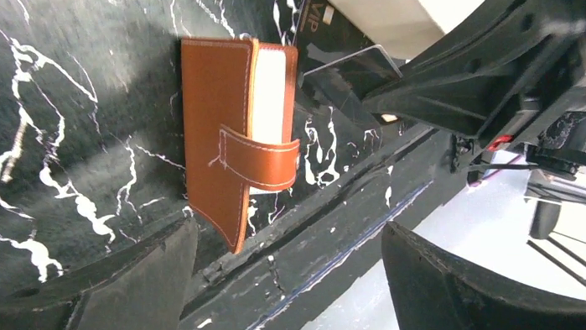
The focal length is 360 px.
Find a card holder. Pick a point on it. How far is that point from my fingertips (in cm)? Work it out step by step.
Where the fingertips would meet: pixel (286, 227), depth ≈ 14.9 cm
Card holder: pixel (238, 71), depth ≈ 17.1 cm
Forward = object depth - fingertip depth = 17.1 - 14.9 = 2.2 cm
Right of the fingertips ≈ -2.3 cm
Down from the fingertips ≈ -7.1 cm
Distance = √(forward² + right² + down²) = √(2.2² + (-2.3)² + (-7.1)²) = 7.8 cm
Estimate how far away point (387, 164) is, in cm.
39.8
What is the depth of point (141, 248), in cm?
10.6
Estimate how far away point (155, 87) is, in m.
0.21
